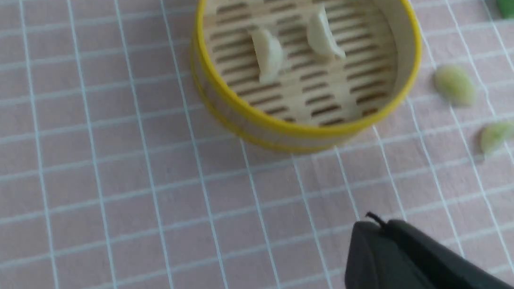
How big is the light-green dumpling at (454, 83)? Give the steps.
True size ≈ 5.8 cm
Edges: (438, 67), (473, 103)
Size in pixels = √((473 - 438)² + (103 - 67)²) = 50 px
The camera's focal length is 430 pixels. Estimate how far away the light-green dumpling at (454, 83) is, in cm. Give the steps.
Distance = focal length · true size / size in pixels = 430 · 5.8 / 50 = 49.9 cm
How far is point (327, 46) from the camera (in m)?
0.44
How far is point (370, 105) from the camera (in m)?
0.43
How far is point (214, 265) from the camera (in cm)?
40.4
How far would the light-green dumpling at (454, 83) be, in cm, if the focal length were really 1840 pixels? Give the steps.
Distance = focal length · true size / size in pixels = 1840 · 5.8 / 50 = 213.4 cm
